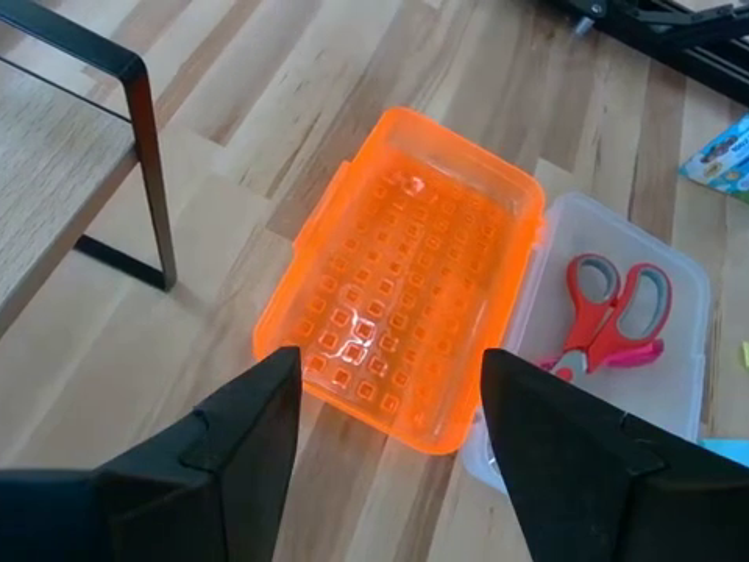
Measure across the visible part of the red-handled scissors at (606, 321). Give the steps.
Real size ≈ 5.9 cm
Endpoints: (575, 316), (660, 330)
Apparent size = √((660 − 575)² + (330 − 316)²) = 86 px
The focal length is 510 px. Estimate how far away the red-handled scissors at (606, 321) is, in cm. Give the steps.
Distance from the camera = focal length × real size ÷ apparent size = 510 × 5.9 ÷ 86 = 35.0 cm
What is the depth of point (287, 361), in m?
0.096
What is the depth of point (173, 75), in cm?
37.5
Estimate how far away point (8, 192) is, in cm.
15.9
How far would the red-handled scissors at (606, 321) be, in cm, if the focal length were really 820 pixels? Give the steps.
Distance from the camera = focal length × real size ÷ apparent size = 820 × 5.9 ÷ 86 = 56.3 cm
